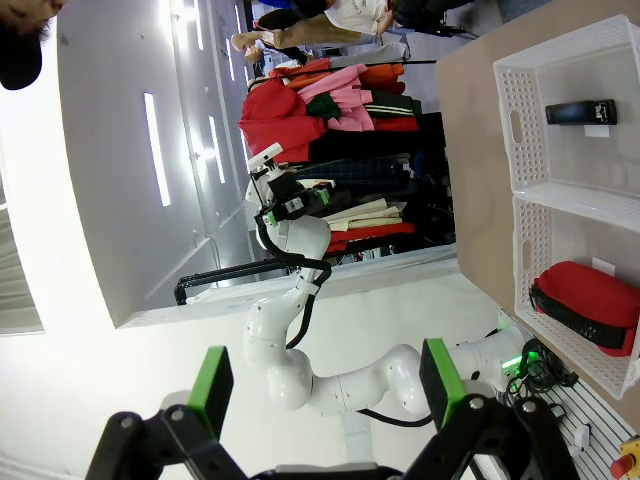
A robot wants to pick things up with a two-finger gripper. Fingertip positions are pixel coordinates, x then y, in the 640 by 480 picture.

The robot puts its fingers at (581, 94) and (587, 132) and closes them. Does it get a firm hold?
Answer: Yes

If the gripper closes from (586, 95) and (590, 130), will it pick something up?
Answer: Yes

